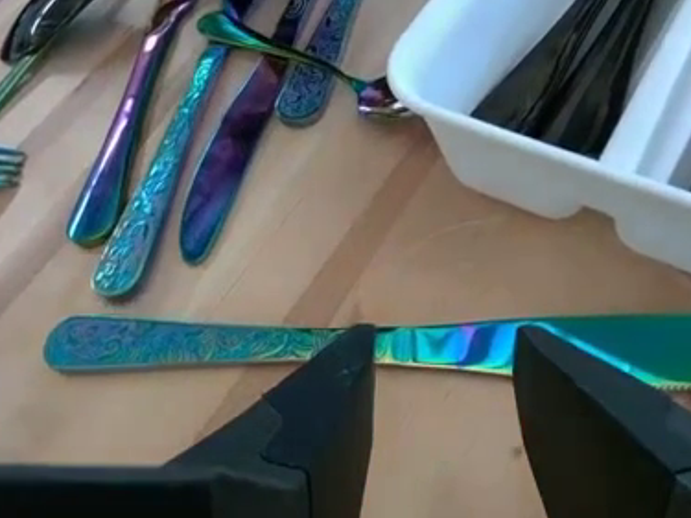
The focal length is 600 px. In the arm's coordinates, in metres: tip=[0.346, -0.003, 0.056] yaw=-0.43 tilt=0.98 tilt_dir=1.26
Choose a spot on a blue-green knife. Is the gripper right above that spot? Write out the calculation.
Blue-green knife: pixel (150, 345)
Where the gripper would land: (454, 450)
Gap right in the picture: about -0.092 m
Gap up in the picture: about 0.037 m
Picture right, in the arm's axes = (cos(yaw), sin(yaw)) = (cos(-0.43), sin(-0.43)) = (0.909, -0.417)
Picture up, in the arm's axes = (-sin(yaw), cos(yaw)) = (0.417, 0.909)
Move = gap right * picture right + gap up * picture up = -0.092 * (0.909, -0.417) + 0.037 * (0.417, 0.909) = (-0.068, 0.072) m
Target = tip + move = (0.346, -0.003) + (-0.068, 0.072) = (0.278, 0.069) m
Distance to move = sqrt((-0.068)^2 + 0.072^2) = 0.099 m
Lined up (within 0.02 m)? 0.099 >= 0.02, so no
